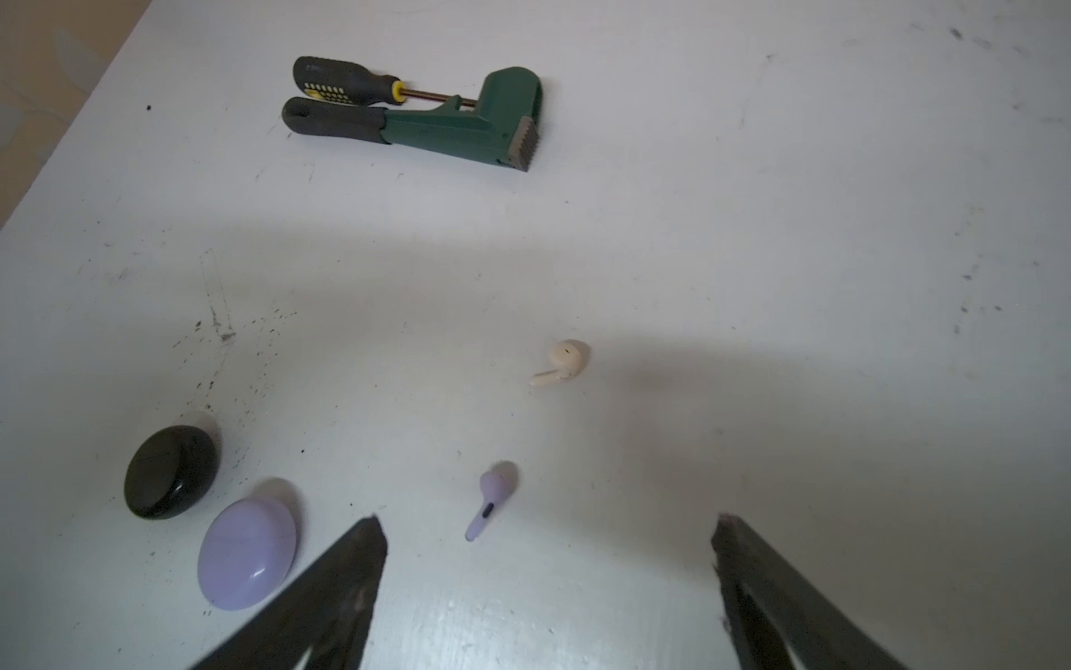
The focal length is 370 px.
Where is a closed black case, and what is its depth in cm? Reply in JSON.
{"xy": [171, 472], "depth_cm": 21.4}
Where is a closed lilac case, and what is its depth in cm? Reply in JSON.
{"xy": [245, 552], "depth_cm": 18.8}
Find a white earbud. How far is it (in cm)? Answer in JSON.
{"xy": [563, 362], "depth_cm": 20.3}
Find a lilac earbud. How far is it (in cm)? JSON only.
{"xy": [489, 504], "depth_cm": 18.3}
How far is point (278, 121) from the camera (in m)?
0.330
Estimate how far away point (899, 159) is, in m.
0.201
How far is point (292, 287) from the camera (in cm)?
26.4
